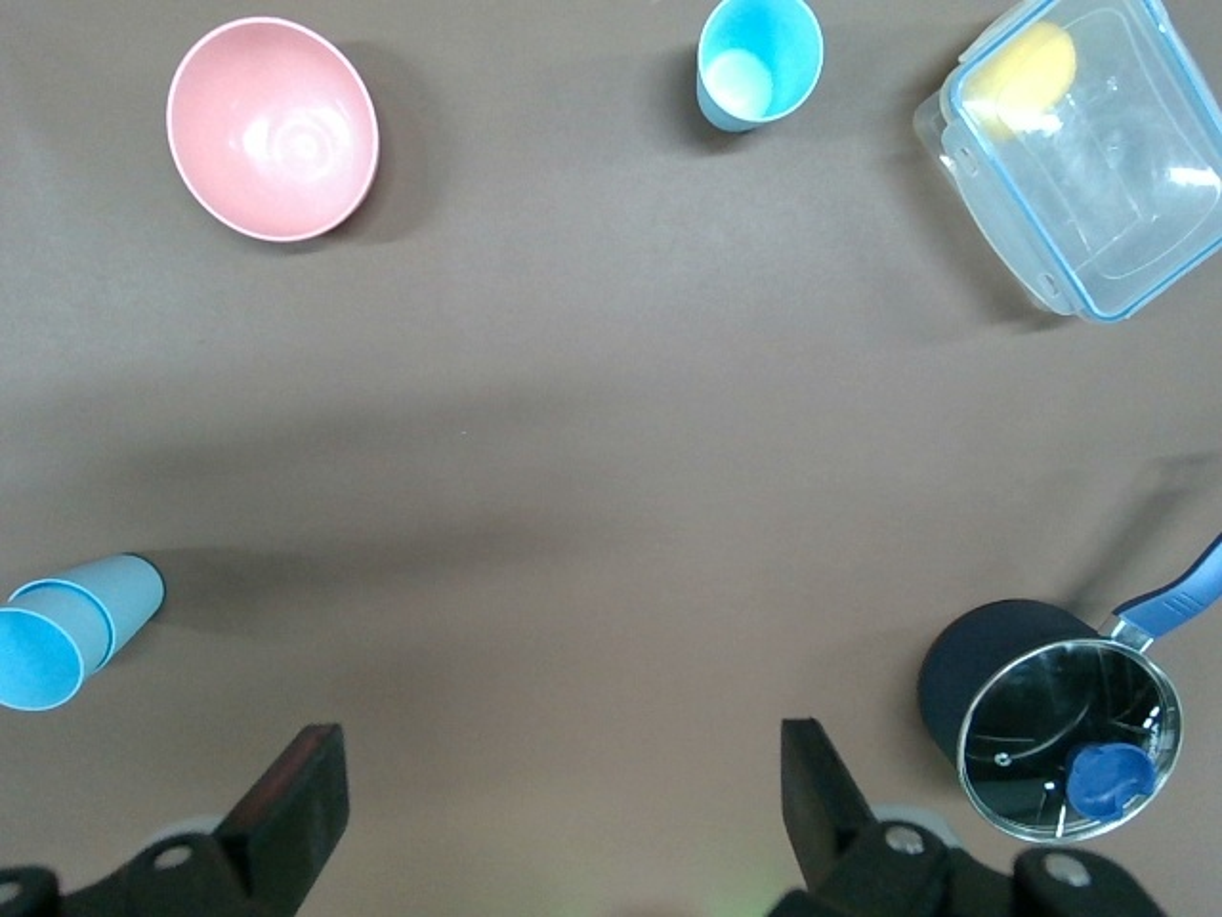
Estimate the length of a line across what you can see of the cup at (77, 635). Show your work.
True size ≈ 7.4 cm
Opposite edges: (27, 585), (105, 664)
Size in the image = sqrt((105 - 27)^2 + (664 - 585)^2) = 111 px
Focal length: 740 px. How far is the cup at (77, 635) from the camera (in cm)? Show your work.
Distance from the camera = focal length * true size / size in the image = 740 * 7.4 / 111 = 49.3 cm
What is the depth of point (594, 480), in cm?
58.6
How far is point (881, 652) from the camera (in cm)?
62.6
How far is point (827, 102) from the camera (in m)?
0.526
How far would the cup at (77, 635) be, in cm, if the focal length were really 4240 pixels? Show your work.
Distance from the camera = focal length * true size / size in the image = 4240 * 7.4 / 111 = 282.7 cm
